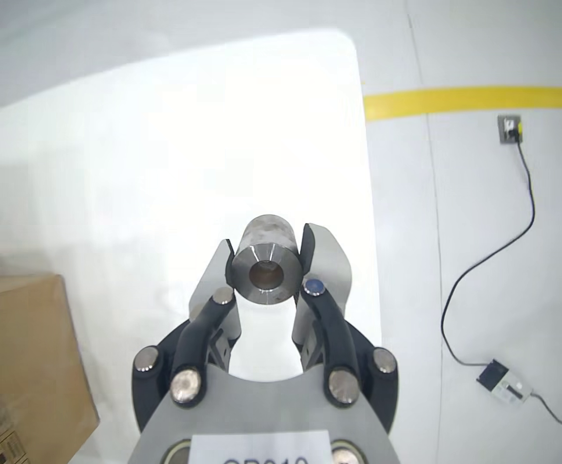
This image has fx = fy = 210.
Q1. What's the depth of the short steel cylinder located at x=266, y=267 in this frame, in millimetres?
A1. 108 mm

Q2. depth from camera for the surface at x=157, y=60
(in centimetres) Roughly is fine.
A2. 24 cm

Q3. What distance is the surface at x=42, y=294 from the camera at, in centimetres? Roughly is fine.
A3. 23 cm

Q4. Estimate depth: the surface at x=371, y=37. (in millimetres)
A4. 772 mm

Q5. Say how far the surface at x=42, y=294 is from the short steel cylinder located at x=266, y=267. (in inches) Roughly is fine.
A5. 12 in

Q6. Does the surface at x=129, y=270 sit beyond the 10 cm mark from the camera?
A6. yes

